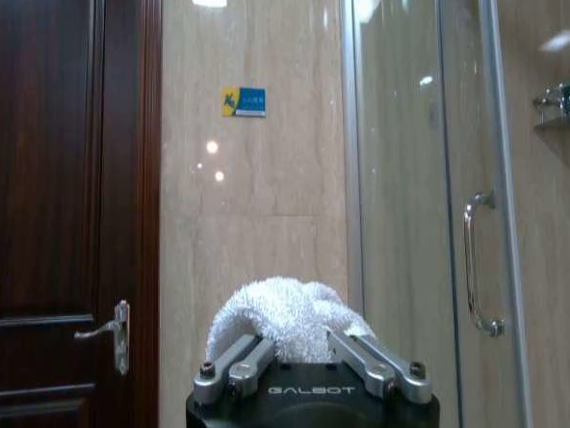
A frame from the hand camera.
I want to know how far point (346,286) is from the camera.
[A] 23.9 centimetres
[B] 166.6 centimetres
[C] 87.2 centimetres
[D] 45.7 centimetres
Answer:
C
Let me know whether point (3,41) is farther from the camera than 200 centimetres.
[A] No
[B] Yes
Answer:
A
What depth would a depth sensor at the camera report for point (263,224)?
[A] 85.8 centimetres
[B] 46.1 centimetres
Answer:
A
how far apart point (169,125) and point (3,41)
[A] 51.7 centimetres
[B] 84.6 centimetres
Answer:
A
